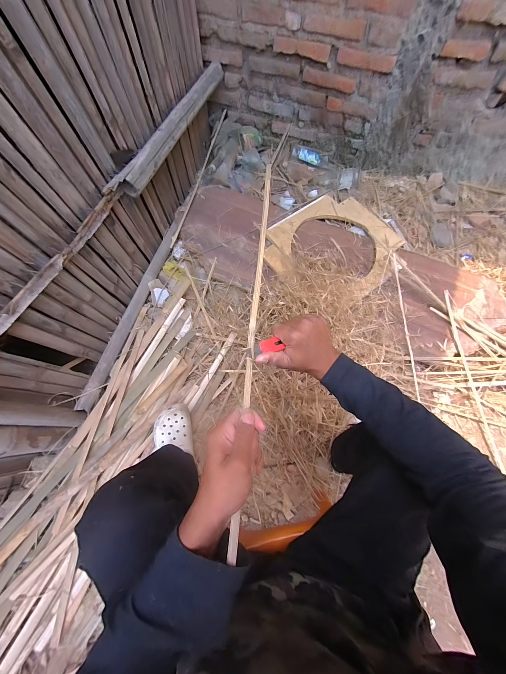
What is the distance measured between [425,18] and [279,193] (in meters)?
0.63

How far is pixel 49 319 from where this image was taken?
60.3cm

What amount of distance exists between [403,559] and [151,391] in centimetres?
70.1

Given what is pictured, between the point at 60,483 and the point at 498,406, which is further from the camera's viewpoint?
the point at 498,406

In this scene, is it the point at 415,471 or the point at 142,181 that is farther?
the point at 142,181

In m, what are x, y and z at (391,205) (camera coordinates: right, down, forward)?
(0.596, -0.567, 1.029)

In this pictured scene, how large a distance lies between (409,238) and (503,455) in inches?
32.35

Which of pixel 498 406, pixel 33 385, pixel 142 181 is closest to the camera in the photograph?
pixel 33 385

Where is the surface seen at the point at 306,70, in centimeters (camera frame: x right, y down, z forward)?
(20.7, -102.4, 91.7)

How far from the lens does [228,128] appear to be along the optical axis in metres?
1.10

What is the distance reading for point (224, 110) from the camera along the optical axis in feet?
3.55

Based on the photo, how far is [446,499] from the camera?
11.22 inches

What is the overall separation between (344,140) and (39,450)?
1.58m

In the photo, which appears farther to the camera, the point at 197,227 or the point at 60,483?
the point at 197,227

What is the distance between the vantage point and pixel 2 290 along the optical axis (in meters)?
0.50

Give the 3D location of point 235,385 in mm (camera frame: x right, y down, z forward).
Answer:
(-58, 164, 809)

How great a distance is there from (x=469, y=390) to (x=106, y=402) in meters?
1.17

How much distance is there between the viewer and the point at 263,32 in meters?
0.87

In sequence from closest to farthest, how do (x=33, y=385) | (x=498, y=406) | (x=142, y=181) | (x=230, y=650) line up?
(x=230, y=650)
(x=33, y=385)
(x=142, y=181)
(x=498, y=406)

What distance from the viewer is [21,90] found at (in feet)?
1.45

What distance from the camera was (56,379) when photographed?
2.154 feet

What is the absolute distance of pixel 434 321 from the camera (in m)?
0.82

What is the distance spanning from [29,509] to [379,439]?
34.68 inches
